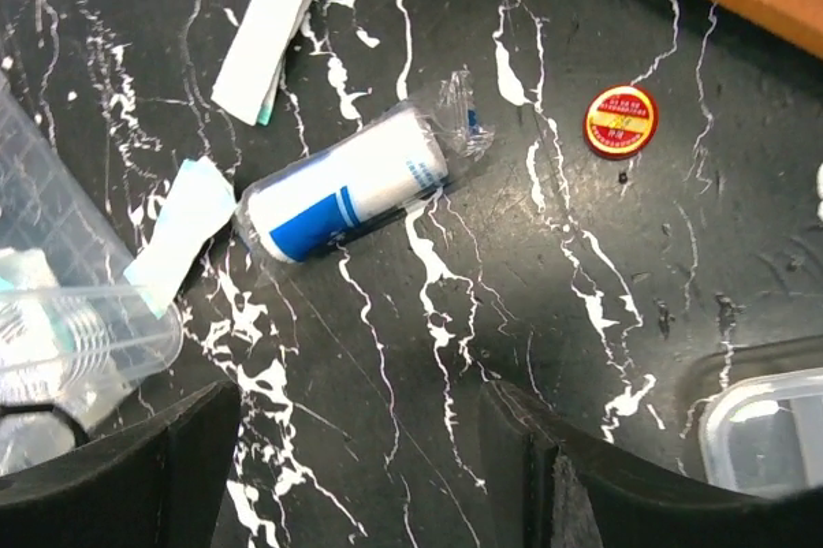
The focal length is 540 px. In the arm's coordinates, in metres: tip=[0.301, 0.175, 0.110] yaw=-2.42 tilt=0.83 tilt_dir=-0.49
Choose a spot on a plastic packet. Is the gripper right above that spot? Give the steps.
Plastic packet: pixel (423, 144)
Spot straight below the gripper: (439, 344)
Gap right in the image: about 0.000 m
Gap up in the image: about 0.080 m
Image right, in the arm's axes = (cos(yaw), sin(yaw)) = (cos(-2.42), sin(-2.42)) = (-0.751, -0.661)
Image up, in the arm's axes = (-sin(yaw), cos(yaw)) = (0.661, -0.751)
Move = gap right * image right + gap up * image up = 0.000 * (-0.751, -0.661) + 0.080 * (0.661, -0.751) = (0.053, -0.060) m
Goal = tip + move = (0.301, 0.175) + (0.053, -0.060) = (0.354, 0.115) m
Length of the move = sqrt(0.053^2 + (-0.060)^2) = 0.080 m
Lined up (within 0.02 m)? 0.080 >= 0.02, so no
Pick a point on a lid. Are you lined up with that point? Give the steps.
Lid: pixel (621, 123)
Spot straight below the gripper: (439, 344)
Gap right in the image: about 0.070 m
Gap up in the image: about 0.087 m
Image right, in the arm's axes = (cos(yaw), sin(yaw)) = (cos(-2.42), sin(-2.42)) = (-0.751, -0.661)
Image up, in the arm's axes = (-sin(yaw), cos(yaw)) = (0.661, -0.751)
Move = gap right * image right + gap up * image up = 0.070 * (-0.751, -0.661) + 0.087 * (0.661, -0.751) = (0.005, -0.112) m
Goal = tip + move = (0.301, 0.175) + (0.005, -0.112) = (0.306, 0.063) m
Length of the move = sqrt(0.005^2 + (-0.112)^2) = 0.112 m
Lined up (within 0.02 m)? 0.112 >= 0.02, so no
